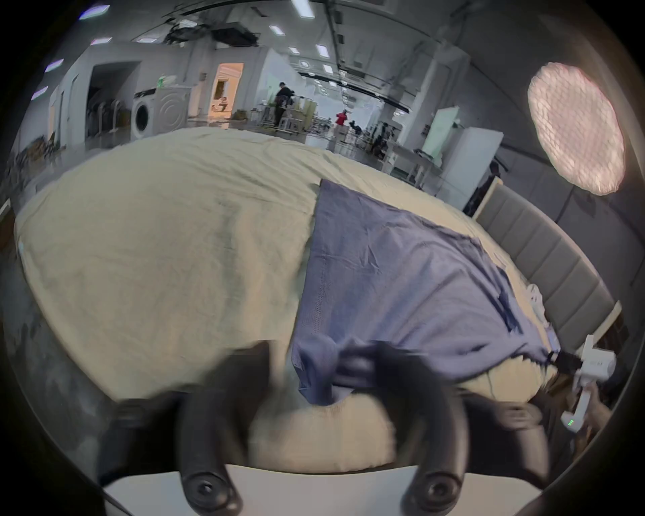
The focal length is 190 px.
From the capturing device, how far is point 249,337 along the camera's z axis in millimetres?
132

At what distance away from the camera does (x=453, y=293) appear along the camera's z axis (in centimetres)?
27.8

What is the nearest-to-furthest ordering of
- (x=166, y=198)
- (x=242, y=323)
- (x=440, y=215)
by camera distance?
1. (x=242, y=323)
2. (x=166, y=198)
3. (x=440, y=215)

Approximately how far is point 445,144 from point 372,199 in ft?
14.405

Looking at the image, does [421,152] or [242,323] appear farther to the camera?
[421,152]

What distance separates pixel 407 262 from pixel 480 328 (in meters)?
0.172

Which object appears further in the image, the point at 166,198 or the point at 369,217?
the point at 369,217

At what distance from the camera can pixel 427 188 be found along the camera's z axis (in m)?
3.720

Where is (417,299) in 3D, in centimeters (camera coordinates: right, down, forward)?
(12.2, 5.3, 22.5)

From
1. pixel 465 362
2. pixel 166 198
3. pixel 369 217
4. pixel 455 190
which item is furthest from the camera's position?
pixel 455 190

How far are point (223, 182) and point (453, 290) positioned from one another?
45.8cm

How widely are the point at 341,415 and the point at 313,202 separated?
322mm

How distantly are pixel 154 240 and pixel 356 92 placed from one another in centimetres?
763.9

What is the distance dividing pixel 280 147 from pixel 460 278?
741 millimetres

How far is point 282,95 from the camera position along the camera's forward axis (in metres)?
4.402

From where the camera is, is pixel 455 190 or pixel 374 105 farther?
pixel 374 105

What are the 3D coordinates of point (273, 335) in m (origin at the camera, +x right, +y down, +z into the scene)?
(-0.039, 0.061, 0.141)

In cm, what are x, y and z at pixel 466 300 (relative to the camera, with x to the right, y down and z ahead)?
(25.7, 7.5, 27.6)

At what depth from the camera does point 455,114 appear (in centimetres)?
246.4

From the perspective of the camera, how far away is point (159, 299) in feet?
0.400

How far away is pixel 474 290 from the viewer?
319 millimetres

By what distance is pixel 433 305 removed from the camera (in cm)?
23.1

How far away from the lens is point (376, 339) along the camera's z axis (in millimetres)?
163
